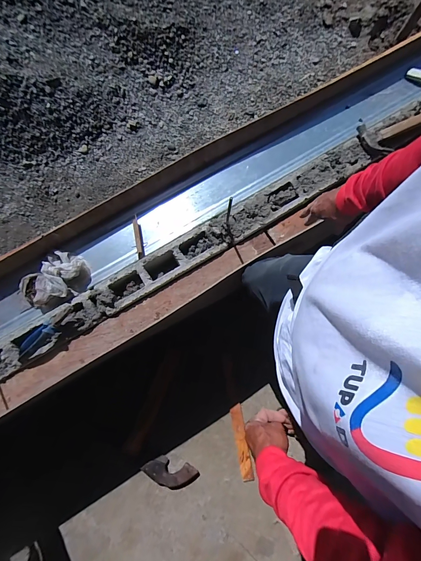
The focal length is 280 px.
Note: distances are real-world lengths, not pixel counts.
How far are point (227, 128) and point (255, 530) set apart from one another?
1.572m

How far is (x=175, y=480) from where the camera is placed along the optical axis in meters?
1.032

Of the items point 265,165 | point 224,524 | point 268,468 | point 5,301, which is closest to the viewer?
point 268,468

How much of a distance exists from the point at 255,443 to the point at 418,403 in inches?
14.32

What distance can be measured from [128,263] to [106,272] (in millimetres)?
67

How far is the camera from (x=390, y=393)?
194 millimetres

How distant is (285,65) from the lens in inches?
50.14

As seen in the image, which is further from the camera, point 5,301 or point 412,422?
point 5,301

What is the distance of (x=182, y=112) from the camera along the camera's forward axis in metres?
1.213

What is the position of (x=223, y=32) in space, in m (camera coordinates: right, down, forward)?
(0.056, -1.083, 1.243)

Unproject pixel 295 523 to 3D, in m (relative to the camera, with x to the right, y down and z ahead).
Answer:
(0.104, 0.298, 0.349)

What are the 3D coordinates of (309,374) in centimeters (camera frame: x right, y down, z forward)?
(9.7, 9.3, 28.1)

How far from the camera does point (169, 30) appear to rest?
1164 millimetres

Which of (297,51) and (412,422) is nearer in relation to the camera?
(412,422)

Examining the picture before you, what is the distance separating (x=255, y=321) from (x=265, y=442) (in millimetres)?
929

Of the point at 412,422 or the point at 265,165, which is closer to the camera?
the point at 412,422

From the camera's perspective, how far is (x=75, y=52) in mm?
1127

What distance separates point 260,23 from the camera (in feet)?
4.168

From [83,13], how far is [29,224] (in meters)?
0.871

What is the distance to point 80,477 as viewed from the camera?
3.416 ft

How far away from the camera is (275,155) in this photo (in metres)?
0.889

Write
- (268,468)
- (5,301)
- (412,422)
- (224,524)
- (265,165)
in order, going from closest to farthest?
(412,422) → (268,468) → (5,301) → (265,165) → (224,524)

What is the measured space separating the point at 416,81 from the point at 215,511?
1.631 meters
